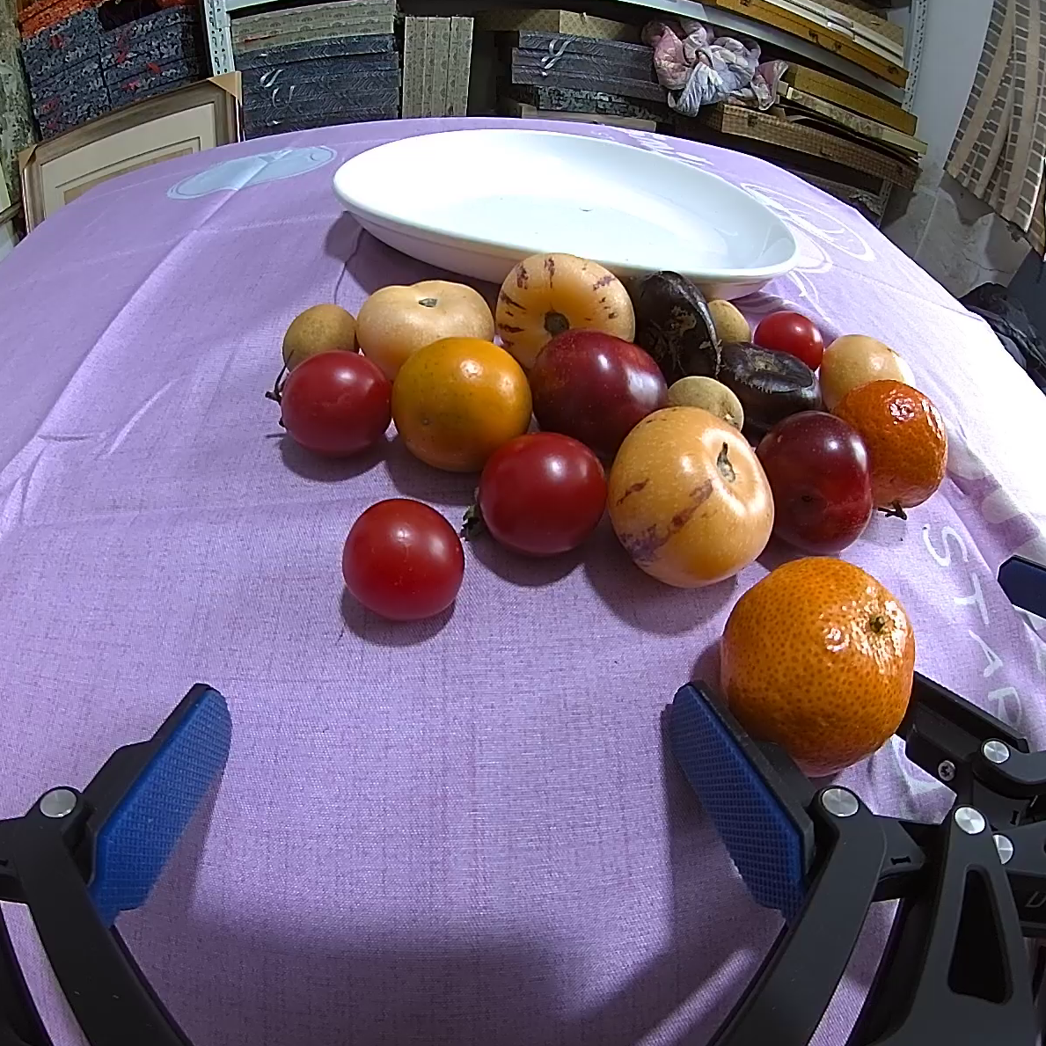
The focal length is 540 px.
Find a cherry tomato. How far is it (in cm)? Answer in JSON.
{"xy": [402, 557], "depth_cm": 11.2}
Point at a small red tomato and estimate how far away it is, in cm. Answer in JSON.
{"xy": [544, 486], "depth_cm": 12.1}
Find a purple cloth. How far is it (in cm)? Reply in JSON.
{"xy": [456, 859], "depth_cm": 9.6}
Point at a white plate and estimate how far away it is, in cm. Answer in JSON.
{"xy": [465, 203], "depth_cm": 28.0}
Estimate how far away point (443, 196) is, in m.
0.286
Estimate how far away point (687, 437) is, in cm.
11.4
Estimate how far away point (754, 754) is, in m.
0.078
